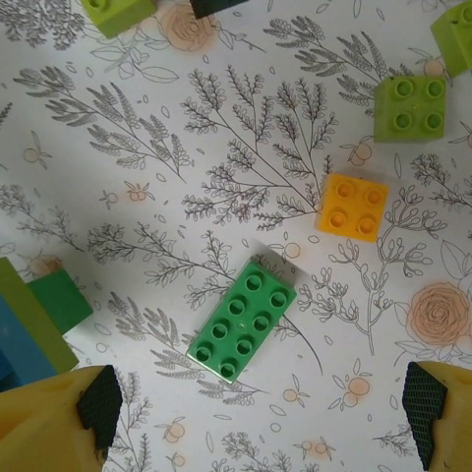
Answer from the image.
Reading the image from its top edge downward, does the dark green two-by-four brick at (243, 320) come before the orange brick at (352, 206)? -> no
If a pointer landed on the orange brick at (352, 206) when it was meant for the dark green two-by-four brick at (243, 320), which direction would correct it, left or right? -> left
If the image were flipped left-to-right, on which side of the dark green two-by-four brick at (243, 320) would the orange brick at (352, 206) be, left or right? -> left
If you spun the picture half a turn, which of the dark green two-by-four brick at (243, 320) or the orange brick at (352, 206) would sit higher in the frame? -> the dark green two-by-four brick
